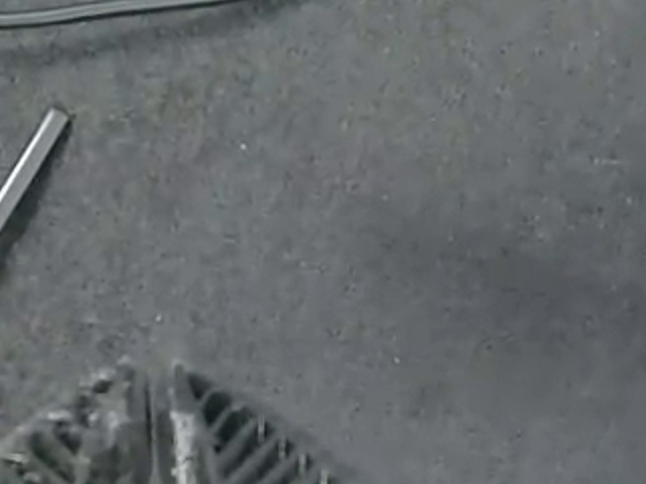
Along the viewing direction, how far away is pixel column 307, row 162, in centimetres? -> Approximately 20.4 cm.
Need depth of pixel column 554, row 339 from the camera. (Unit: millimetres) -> About 216 mm.
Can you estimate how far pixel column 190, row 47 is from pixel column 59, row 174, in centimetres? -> I get 4.0 cm.
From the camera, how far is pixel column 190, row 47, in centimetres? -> Roughly 19.9 cm.
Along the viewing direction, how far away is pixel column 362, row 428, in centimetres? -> It's 21.0 cm away.
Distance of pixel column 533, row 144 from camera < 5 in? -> no
